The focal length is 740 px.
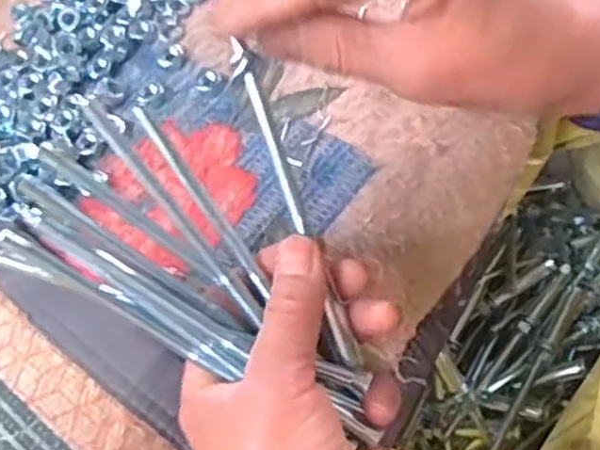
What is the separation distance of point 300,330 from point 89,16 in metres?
0.248

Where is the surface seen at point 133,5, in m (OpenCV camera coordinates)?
(-0.093, -0.123, 0.418)

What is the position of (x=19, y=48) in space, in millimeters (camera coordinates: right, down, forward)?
(-153, -97, 412)

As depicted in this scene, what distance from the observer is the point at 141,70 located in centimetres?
40.0

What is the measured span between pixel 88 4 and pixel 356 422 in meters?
0.281

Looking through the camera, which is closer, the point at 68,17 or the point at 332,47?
the point at 332,47

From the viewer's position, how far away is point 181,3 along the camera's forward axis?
42.0 centimetres

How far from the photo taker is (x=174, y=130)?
14.83 inches

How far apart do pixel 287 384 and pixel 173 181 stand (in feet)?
0.497

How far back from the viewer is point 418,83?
25.3cm

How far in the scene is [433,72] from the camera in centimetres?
24.9

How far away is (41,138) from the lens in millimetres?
381

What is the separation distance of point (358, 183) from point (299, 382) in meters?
0.126

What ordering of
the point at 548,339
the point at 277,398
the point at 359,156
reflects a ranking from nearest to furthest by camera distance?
the point at 277,398
the point at 359,156
the point at 548,339

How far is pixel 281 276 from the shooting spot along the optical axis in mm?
274

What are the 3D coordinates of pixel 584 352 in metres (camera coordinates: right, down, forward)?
(0.193, 0.087, 0.496)

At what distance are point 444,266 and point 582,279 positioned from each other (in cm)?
15.6

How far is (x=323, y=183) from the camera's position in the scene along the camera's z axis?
345mm

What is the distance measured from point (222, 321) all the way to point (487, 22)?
0.466 ft

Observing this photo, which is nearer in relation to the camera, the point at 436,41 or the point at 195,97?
the point at 436,41

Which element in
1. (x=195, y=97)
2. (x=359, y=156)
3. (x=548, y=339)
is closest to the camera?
(x=359, y=156)

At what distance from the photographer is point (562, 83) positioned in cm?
25.4
